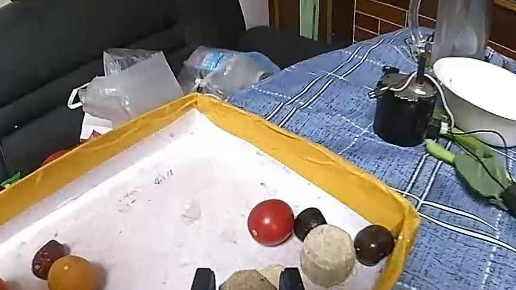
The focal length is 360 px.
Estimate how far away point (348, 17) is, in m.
1.01
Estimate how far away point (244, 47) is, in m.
1.09
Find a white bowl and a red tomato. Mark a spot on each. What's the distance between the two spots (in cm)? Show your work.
White bowl: pixel (485, 96), depth ~ 34.9 cm
Red tomato: pixel (272, 217), depth ~ 23.0 cm
Offset in the image plane ~ 30.2 cm
Depth offset = 34.9 - 23.0 = 11.9 cm
Distance = sqrt(offset in the image plane**2 + depth offset**2) = sqrt(30.2**2 + 11.9**2) = 32.5 cm
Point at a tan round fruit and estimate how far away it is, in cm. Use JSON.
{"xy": [75, 279], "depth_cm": 19.4}
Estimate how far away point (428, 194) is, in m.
0.27
